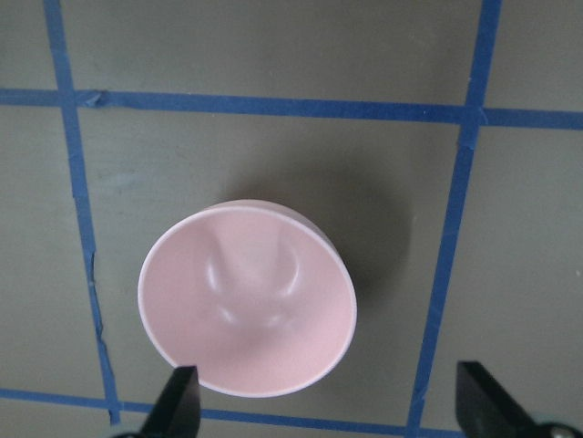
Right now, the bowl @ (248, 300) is 5.2 inches from the gripper tips.
